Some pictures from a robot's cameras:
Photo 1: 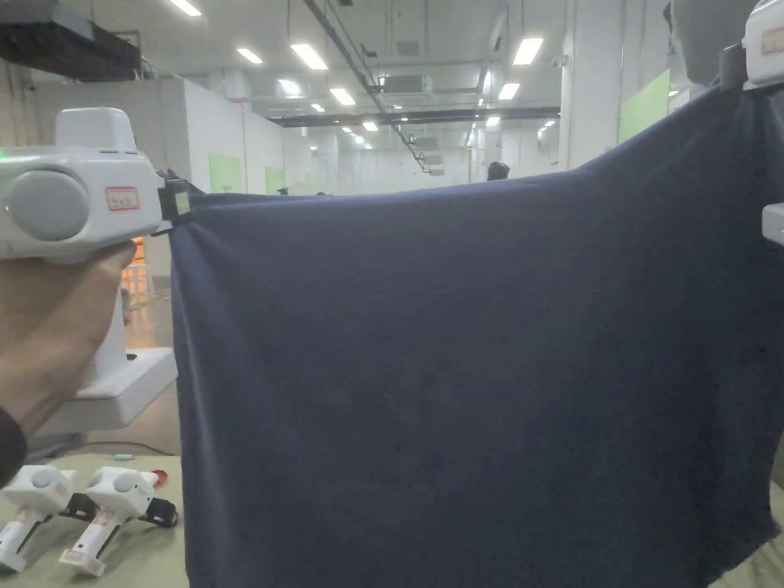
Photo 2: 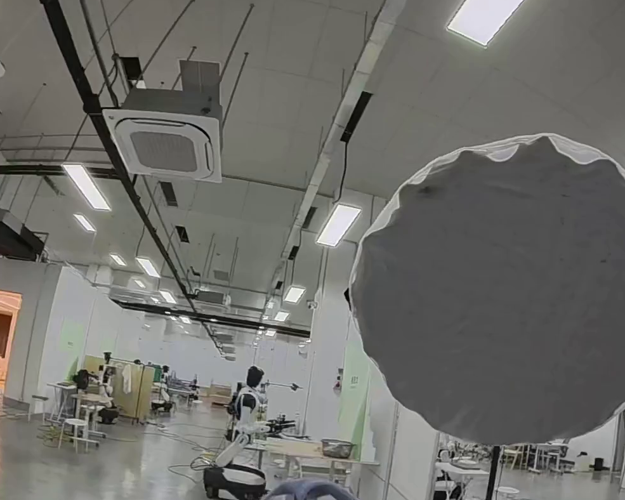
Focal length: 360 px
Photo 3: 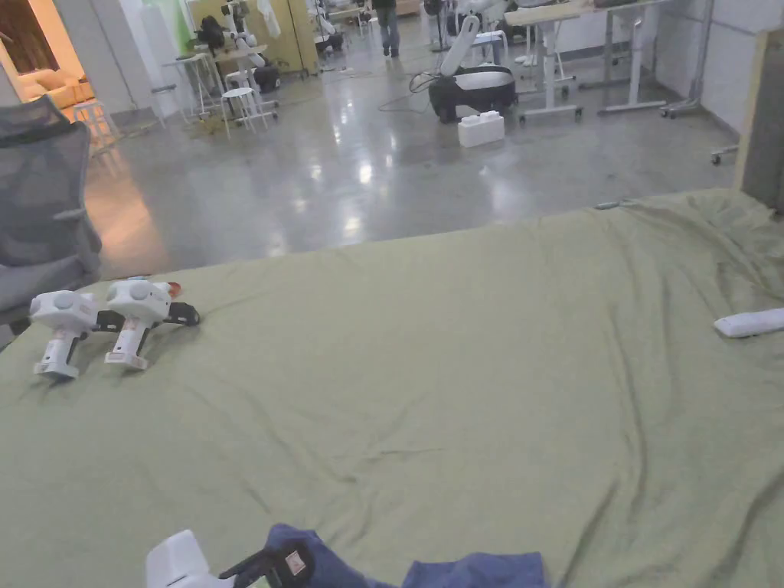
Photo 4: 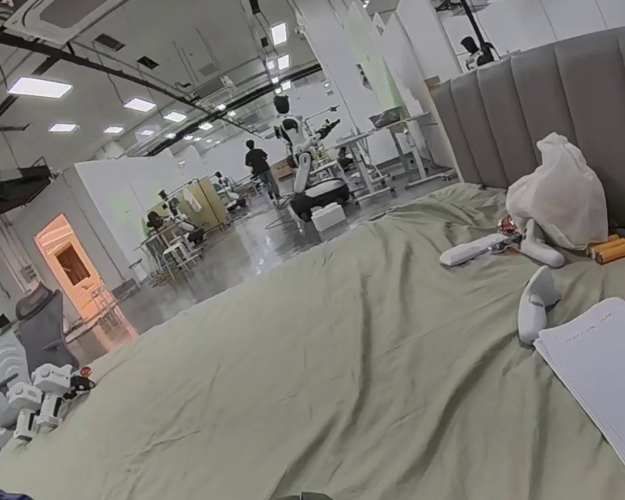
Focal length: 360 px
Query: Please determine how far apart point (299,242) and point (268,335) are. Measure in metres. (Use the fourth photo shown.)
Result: About 2.98 m.
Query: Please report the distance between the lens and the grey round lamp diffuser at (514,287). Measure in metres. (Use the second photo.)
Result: Estimated at 0.72 m.
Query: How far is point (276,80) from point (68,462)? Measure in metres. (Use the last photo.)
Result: ~7.63 m
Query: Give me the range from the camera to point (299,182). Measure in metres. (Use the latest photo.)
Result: 4.35 m.
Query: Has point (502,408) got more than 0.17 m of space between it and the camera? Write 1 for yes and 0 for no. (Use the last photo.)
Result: 1
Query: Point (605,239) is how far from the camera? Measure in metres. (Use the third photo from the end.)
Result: It's about 0.60 m away.
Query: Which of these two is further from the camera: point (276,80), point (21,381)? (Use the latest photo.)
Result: Point (276,80) is the farther one.
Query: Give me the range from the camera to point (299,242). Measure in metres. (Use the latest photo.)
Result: 3.72 m, roughly.
